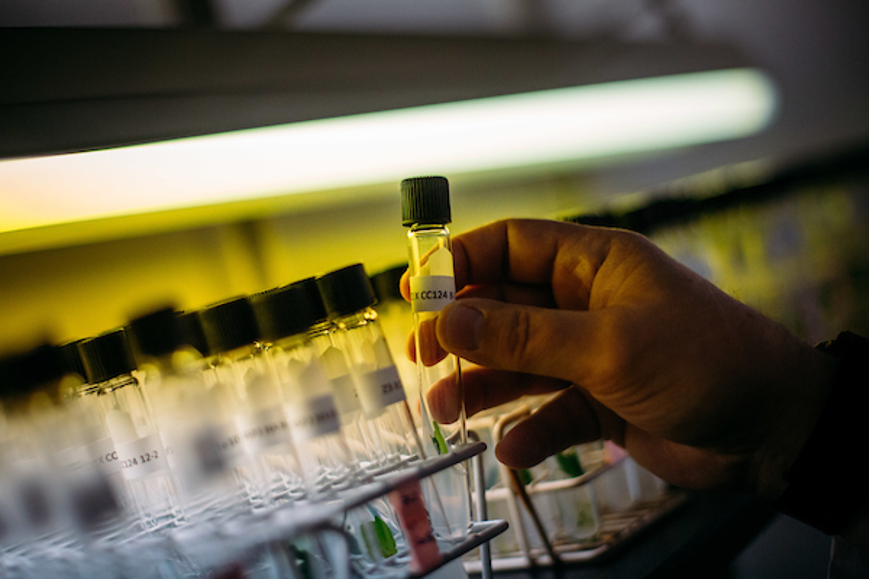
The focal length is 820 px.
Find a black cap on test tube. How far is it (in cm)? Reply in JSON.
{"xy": [287, 310], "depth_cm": 29.2}
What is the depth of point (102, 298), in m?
0.46
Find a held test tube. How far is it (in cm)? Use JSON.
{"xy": [425, 319], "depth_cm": 30.9}
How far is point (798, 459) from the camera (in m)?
0.36
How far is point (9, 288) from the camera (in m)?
0.43
